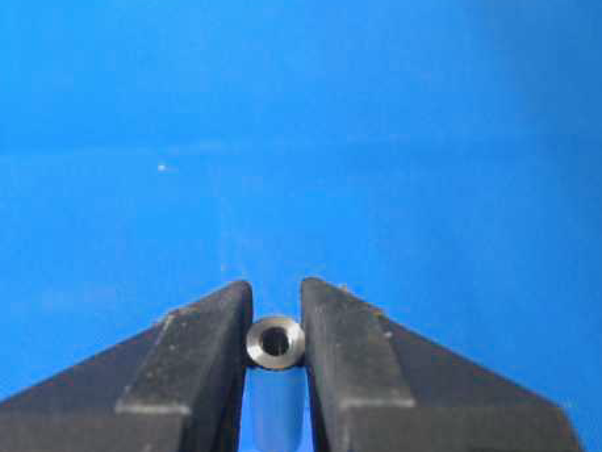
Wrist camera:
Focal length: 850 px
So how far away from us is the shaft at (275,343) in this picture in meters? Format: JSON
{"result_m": 0.155}

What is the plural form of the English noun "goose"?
Geese

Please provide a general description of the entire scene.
Two dark gripper fingers extend from the bottom of the view, with a round, silver-coloured piece that has a dark centre between their tips. Behind them is a largely plain blue surface with faint lines and a small white speck.

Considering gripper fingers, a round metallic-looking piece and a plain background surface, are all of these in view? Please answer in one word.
Yes

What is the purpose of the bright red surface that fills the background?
The surface is blue rather than red, and its purpose is not evident from the photo.

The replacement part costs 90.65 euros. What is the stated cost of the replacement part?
90.65 euros

